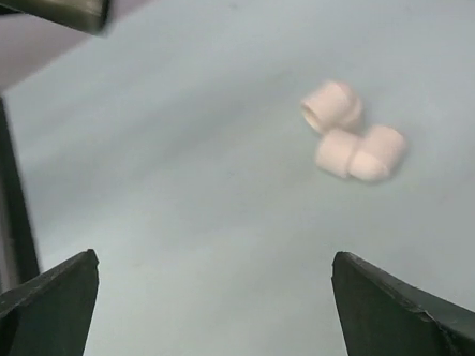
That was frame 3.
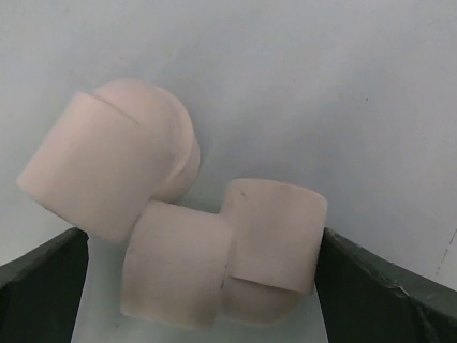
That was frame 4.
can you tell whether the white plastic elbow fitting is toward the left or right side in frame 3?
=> Right.
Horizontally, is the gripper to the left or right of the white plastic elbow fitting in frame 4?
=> Right.
